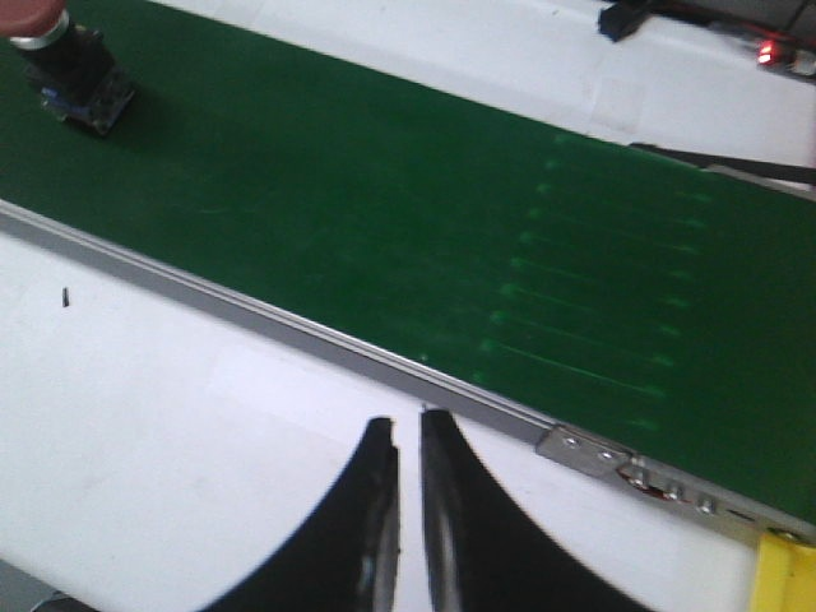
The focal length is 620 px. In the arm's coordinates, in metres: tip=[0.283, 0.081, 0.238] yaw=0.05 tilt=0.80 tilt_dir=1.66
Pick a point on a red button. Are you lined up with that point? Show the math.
Red button: pixel (23, 18)
Going straight down, the gripper lands at: (415, 462)
Offset right in the image ≈ -0.169 m
Offset up in the image ≈ 0.211 m
Image right, in the arm's axes = (cos(yaw), sin(yaw)) = (cos(0.05), sin(0.05)) = (0.999, 0.050)
Image up, in the arm's axes = (-sin(yaw), cos(yaw)) = (-0.050, 0.999)
Move = offset right * image right + offset up * image up = -0.169 * (0.999, 0.050) + 0.211 * (-0.050, 0.999) = (-0.179, 0.202) m
Target = tip + move = (0.283, 0.081) + (-0.179, 0.202) = (0.104, 0.283) m
Length of the move = sqrt((-0.179)^2 + 0.202^2) = 0.270 m
Lined up (within 0.02 m)? 0.270 >= 0.02, so no
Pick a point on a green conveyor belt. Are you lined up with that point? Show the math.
Green conveyor belt: pixel (621, 290)
Going straight down, the gripper lands at: (415, 462)
Offset right in the image ≈ 0.092 m
Offset up in the image ≈ 0.101 m
Image right, in the arm's axes = (cos(yaw), sin(yaw)) = (cos(0.05), sin(0.05)) = (0.999, 0.050)
Image up, in the arm's axes = (-sin(yaw), cos(yaw)) = (-0.050, 0.999)
Move = offset right * image right + offset up * image up = 0.092 * (0.999, 0.050) + 0.101 * (-0.050, 0.999) = (0.087, 0.105) m
Target = tip + move = (0.283, 0.081) + (0.087, 0.105) = (0.370, 0.186) m
Length of the move = sqrt(0.087^2 + 0.105^2) = 0.136 m
Lined up (within 0.02 m)? 0.136 >= 0.02, so no
